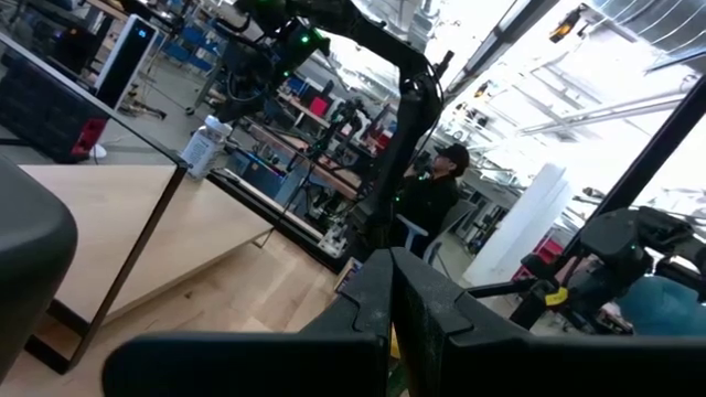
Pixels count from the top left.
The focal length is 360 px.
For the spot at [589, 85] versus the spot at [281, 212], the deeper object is the spot at [589, 85].
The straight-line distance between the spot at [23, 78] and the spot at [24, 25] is 1.10 m.
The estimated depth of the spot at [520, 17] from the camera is 2.47 m.
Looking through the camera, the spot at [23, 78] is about 2.25 m away.
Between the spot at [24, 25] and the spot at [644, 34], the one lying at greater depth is the spot at [24, 25].
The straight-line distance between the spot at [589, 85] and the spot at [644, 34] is 1.17 m.
